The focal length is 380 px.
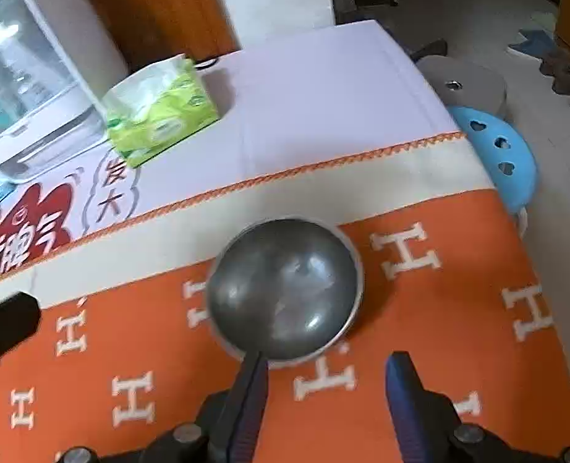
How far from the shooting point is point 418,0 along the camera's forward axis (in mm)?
1926

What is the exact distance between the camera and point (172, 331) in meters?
0.323

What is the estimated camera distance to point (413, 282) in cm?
28.9

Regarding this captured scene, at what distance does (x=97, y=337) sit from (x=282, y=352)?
219 millimetres

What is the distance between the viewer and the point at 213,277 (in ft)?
0.901

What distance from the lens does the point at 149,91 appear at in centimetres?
43.8

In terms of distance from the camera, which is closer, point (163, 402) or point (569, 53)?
point (163, 402)

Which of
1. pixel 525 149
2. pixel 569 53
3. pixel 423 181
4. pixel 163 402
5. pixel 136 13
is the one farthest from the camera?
pixel 569 53

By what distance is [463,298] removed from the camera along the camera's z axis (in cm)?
27.0

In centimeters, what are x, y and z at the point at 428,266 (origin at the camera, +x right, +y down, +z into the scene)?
(11.6, 2.7, 29.2)

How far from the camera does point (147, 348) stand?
32.0 cm

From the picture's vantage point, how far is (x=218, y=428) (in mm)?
80

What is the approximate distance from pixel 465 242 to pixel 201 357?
0.800ft

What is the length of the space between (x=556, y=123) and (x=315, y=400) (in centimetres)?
155.0

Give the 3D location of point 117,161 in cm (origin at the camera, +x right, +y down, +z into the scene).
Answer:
(-23.3, -10.0, 48.2)

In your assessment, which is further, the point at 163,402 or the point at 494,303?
the point at 163,402

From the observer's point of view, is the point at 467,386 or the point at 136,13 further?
the point at 136,13

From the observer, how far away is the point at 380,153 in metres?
0.367

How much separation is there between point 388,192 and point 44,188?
0.510 metres

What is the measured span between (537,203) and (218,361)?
1.198 metres

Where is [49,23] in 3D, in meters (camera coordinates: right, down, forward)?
(-0.293, -0.257, 0.345)

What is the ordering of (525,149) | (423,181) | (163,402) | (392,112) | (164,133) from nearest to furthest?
(163,402) → (423,181) → (392,112) → (164,133) → (525,149)
